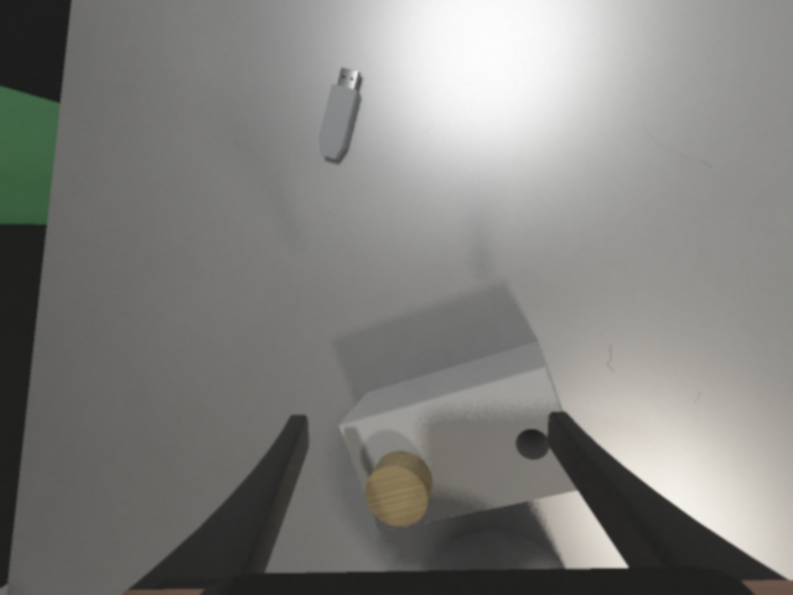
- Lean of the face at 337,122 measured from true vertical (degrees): 90
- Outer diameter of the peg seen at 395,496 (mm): 21
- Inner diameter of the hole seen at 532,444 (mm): 11
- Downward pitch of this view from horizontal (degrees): 75
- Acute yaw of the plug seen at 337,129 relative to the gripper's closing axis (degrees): 73
